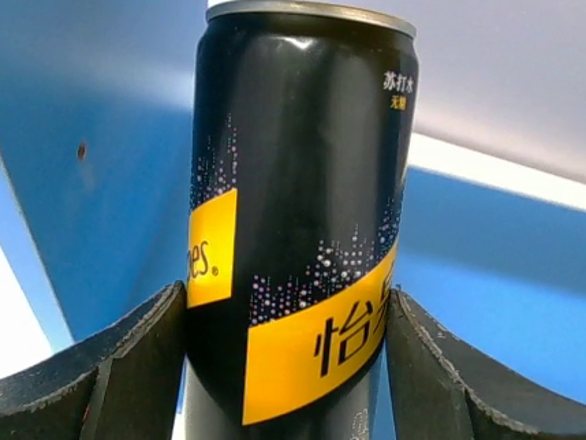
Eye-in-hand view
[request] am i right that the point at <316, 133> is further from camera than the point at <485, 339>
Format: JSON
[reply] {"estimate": false}
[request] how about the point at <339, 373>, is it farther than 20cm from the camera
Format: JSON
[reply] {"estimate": false}
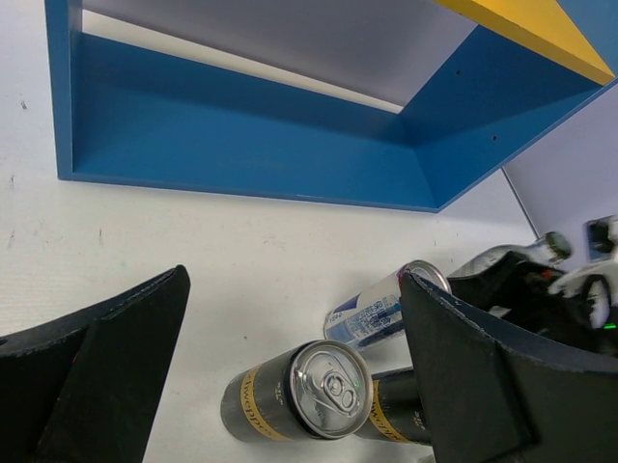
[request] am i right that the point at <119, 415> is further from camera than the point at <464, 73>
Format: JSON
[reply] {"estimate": false}
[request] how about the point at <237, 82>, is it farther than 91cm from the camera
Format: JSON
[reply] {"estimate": false}
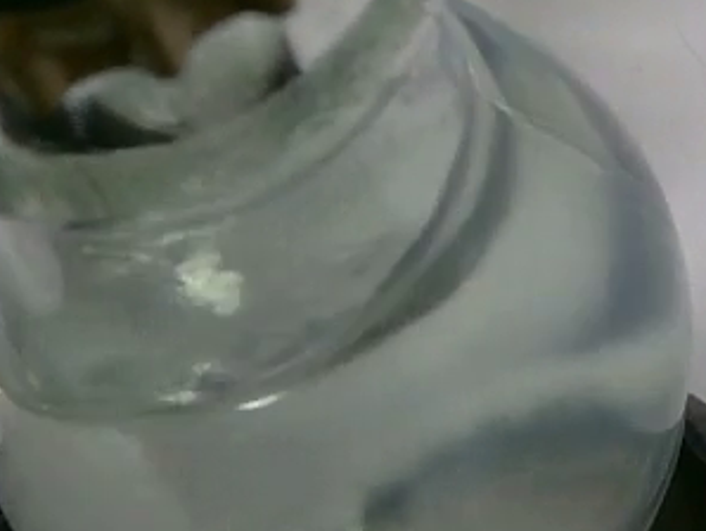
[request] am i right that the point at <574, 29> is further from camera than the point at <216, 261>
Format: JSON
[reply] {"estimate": true}
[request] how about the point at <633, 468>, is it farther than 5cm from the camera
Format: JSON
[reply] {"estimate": true}
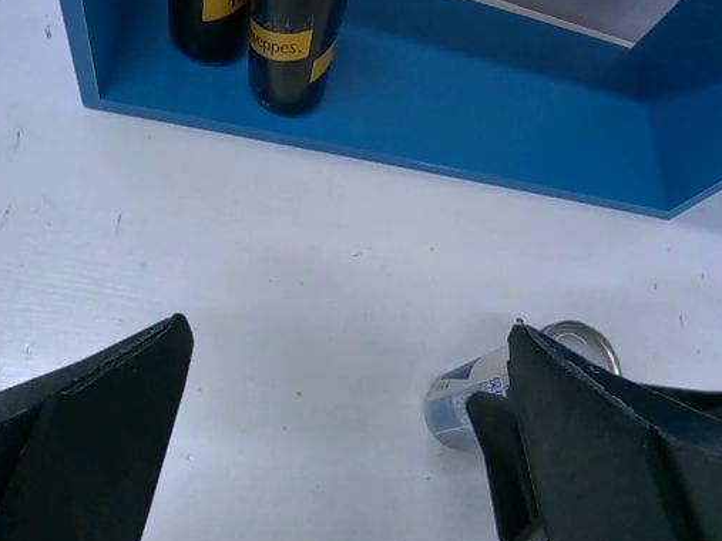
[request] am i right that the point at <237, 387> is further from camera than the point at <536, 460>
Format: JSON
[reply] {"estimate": true}
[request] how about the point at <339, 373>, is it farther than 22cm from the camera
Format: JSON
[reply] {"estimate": true}
